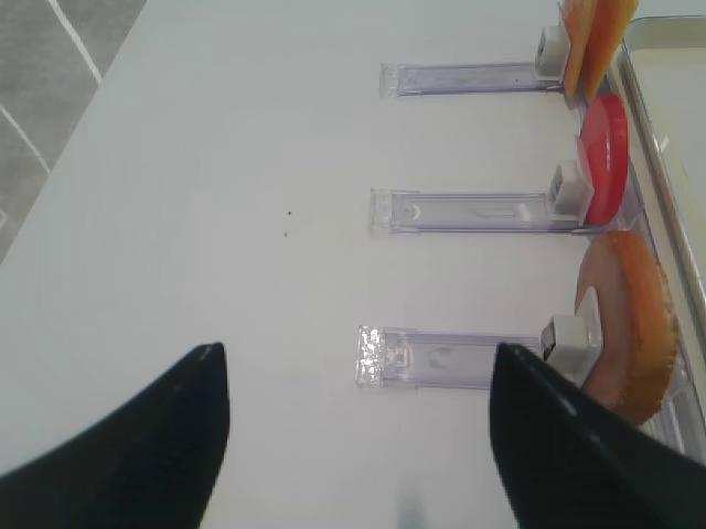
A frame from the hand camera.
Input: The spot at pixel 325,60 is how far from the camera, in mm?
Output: 522mm.
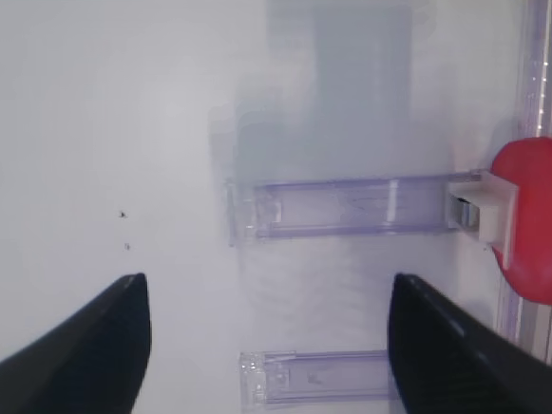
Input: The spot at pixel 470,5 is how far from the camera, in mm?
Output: 245mm.
